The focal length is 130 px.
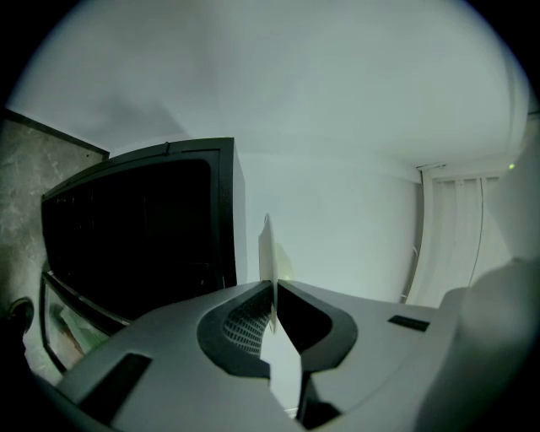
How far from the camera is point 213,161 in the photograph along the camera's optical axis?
165 mm

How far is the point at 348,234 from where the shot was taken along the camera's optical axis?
0.720 metres

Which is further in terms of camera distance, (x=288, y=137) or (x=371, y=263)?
(x=371, y=263)

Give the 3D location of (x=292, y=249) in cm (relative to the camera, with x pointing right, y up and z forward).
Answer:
(11.4, -17.5, 67.1)

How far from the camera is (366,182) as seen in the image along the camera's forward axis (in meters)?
0.712

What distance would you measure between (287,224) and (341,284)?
23.15 inches

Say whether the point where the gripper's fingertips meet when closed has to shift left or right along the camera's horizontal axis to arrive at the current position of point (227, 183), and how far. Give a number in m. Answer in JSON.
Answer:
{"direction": "left", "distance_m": 0.070}

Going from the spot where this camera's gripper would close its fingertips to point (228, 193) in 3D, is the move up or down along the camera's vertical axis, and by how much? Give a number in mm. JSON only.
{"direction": "up", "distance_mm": 86}

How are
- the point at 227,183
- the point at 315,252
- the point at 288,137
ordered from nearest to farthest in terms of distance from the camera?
1. the point at 227,183
2. the point at 288,137
3. the point at 315,252

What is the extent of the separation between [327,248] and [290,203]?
35.0cm

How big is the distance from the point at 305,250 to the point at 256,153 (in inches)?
22.63

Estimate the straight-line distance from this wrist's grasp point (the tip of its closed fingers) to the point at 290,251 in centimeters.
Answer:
58.4

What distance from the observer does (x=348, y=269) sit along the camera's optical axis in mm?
747

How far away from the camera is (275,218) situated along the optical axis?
643mm

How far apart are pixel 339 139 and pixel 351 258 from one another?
0.735 metres

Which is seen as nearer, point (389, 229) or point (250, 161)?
point (250, 161)

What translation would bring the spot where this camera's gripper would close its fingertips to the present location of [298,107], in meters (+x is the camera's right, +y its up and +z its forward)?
(0.098, 0.487, 0.296)

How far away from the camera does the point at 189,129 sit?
1.612 feet

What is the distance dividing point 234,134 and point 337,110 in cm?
46.9

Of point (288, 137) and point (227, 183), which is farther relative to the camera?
point (288, 137)

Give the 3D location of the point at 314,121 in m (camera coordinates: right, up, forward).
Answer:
(0.193, 0.432, 0.477)

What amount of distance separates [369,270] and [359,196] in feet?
1.902

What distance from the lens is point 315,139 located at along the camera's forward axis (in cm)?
58.6

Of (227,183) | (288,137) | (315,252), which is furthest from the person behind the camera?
(315,252)

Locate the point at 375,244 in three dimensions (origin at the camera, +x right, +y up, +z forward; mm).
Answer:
(769, -201, 772)

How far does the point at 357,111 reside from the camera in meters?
0.376

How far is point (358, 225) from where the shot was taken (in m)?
0.728
